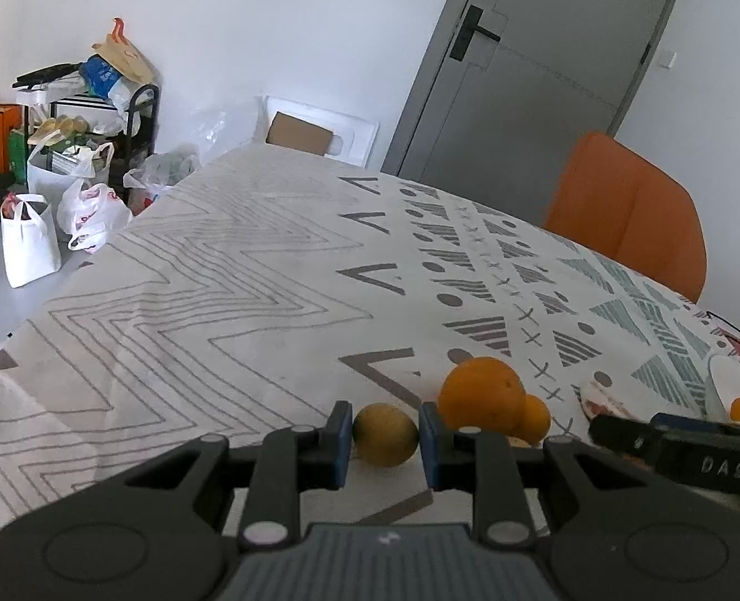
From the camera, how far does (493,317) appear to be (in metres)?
0.277

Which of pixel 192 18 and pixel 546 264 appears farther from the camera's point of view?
pixel 192 18

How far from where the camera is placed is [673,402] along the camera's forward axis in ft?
0.895

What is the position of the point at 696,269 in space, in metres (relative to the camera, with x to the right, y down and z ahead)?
(0.727, -0.078, 0.712)

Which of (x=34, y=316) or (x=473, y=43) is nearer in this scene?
(x=34, y=316)

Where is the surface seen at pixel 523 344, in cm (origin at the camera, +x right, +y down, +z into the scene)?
(10.5, 3.0, 26.9)

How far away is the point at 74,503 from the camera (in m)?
0.055

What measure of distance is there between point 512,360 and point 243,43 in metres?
1.609

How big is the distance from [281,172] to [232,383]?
0.262 m

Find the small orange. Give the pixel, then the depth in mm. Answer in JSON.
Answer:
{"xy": [535, 418], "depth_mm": 192}

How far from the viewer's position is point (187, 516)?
59mm

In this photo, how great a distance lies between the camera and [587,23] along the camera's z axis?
1218 millimetres

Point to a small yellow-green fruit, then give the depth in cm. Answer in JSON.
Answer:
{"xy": [385, 433], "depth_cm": 13.1}

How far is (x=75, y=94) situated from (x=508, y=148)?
1.830m

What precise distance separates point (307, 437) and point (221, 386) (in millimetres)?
85

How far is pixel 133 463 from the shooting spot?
12.9cm

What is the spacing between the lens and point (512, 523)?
5.9 cm

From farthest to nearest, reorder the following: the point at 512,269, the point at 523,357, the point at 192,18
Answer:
the point at 192,18 → the point at 512,269 → the point at 523,357

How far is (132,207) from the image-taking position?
1.398 m

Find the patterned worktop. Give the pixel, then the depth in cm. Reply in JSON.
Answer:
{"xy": [214, 299], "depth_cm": 21.2}
